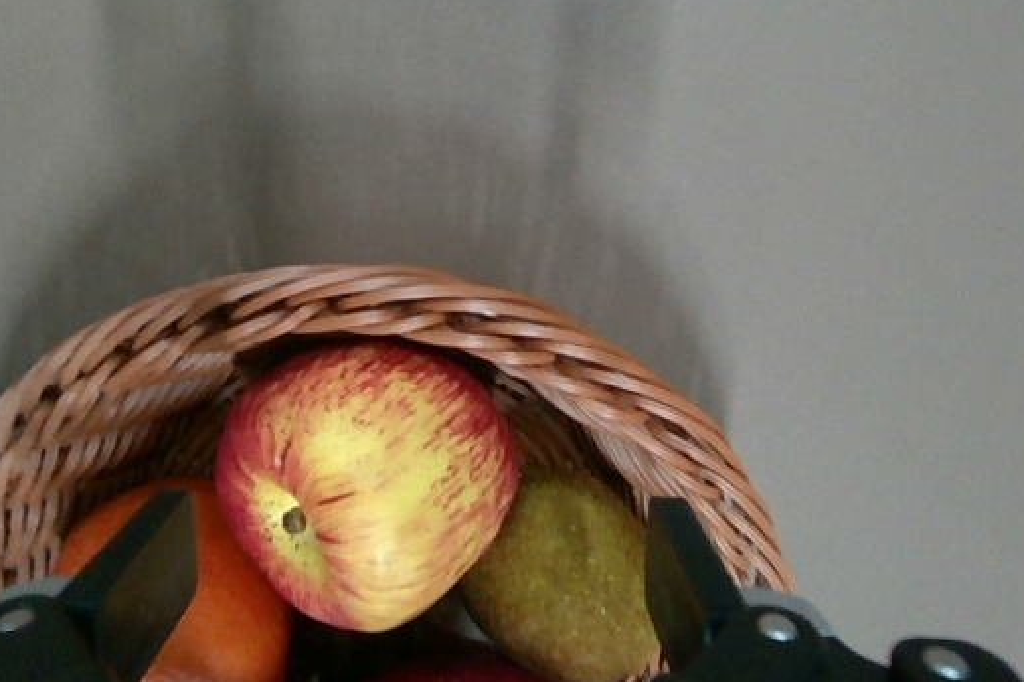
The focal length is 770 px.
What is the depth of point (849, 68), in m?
0.229
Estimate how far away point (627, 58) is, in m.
0.226
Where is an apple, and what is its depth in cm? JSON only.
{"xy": [366, 471], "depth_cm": 16.5}
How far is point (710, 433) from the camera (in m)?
0.188
